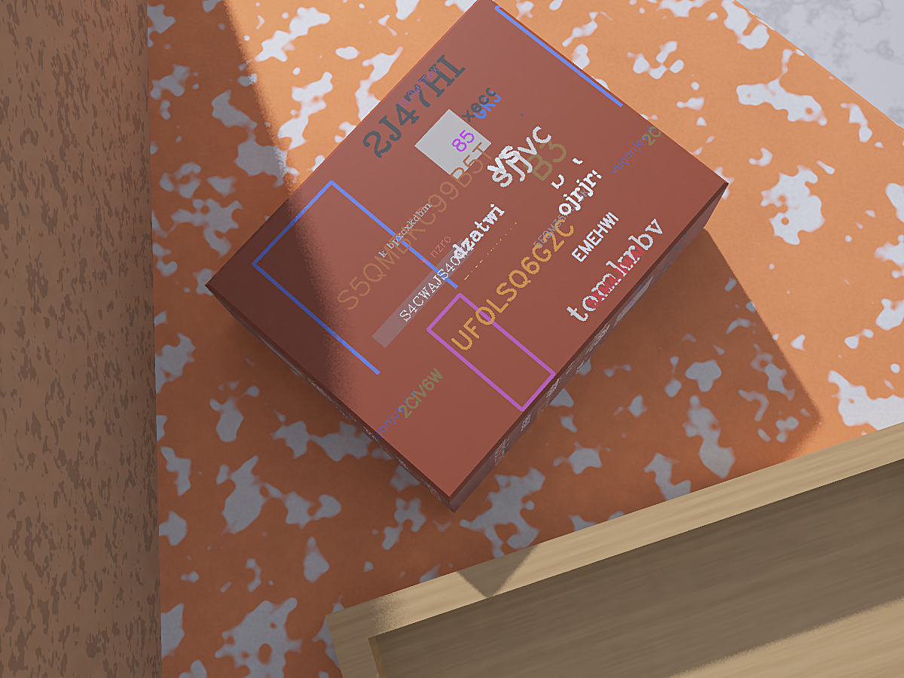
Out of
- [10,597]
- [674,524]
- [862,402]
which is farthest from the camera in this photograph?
[862,402]

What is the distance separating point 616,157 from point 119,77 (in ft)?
0.367

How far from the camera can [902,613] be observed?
0.777ft

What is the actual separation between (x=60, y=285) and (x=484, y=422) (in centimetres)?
8.4

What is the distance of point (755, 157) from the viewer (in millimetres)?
265

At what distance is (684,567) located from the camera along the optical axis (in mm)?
240

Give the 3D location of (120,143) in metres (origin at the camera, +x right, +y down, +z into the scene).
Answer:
(-0.073, -0.043, 0.246)

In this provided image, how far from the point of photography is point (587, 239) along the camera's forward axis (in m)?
0.232

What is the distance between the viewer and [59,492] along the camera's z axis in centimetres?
19.3

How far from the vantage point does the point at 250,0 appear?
0.279 meters

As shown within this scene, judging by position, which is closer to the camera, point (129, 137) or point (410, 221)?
point (410, 221)

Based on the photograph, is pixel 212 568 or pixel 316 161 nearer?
pixel 212 568

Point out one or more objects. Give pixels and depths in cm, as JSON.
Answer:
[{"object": "box", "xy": [468, 248], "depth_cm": 23.2}]

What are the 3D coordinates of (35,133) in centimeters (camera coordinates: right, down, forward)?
(-7.3, -3.6, 19.7)

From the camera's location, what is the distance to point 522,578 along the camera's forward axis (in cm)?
22.7

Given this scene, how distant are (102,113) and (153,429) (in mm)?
70

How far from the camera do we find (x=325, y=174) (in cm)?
23.7

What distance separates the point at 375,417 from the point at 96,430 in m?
0.054
